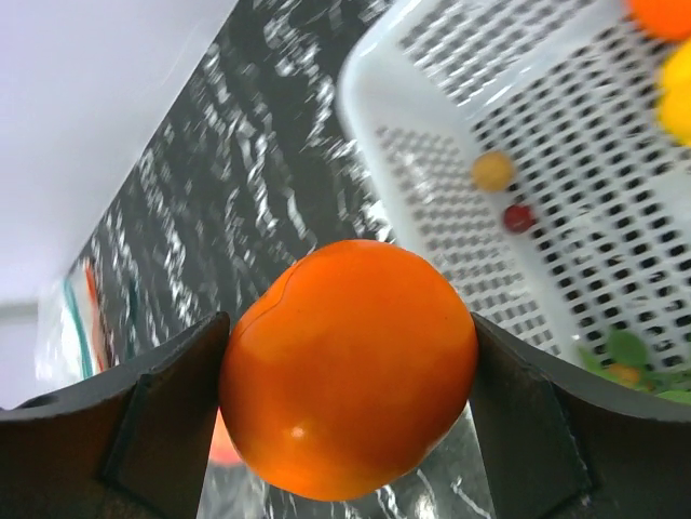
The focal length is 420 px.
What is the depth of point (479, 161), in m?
0.30
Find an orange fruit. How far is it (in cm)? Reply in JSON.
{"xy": [351, 357], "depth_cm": 10.3}
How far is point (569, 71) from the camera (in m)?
0.28
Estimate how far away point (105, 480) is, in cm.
7.0
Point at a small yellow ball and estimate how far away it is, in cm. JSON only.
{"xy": [495, 170], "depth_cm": 29.4}
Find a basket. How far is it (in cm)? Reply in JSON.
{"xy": [584, 249], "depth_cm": 27.8}
